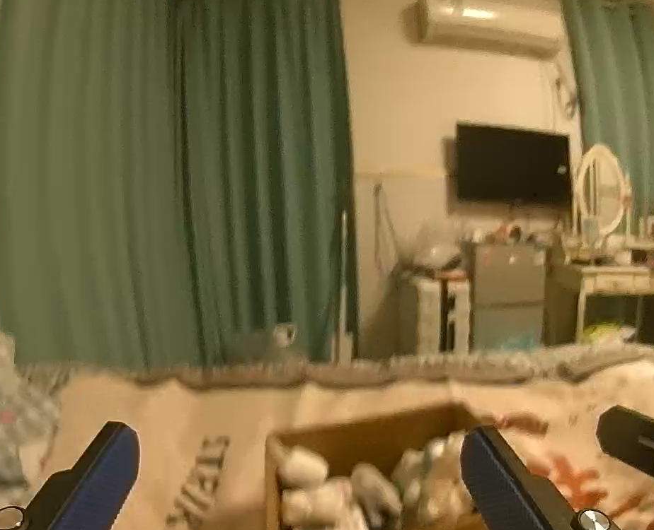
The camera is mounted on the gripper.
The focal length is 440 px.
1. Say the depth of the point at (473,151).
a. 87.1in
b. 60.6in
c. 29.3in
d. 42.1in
a.
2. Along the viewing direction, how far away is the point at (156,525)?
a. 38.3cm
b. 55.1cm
a.
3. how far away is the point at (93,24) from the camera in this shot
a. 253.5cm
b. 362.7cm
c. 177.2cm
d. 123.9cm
d.
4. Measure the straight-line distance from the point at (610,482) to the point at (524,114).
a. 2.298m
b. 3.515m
a.
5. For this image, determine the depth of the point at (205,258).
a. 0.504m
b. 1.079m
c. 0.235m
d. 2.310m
d.
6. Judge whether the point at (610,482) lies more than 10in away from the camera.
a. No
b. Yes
b.
